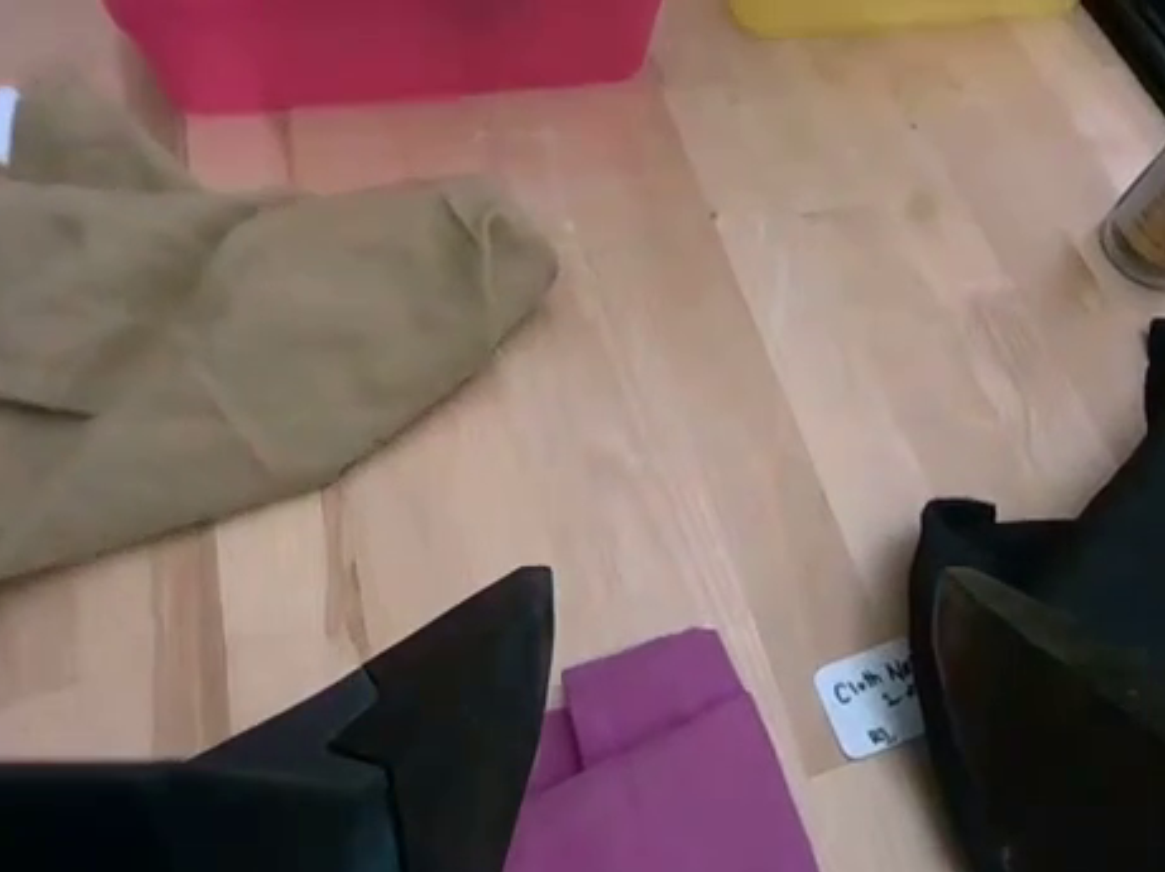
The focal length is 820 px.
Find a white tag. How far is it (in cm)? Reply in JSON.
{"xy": [868, 681], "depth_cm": 30.9}
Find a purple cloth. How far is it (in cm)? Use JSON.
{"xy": [658, 827], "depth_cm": 24.4}
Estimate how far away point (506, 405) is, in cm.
34.3
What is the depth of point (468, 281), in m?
0.325
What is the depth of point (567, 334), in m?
0.363
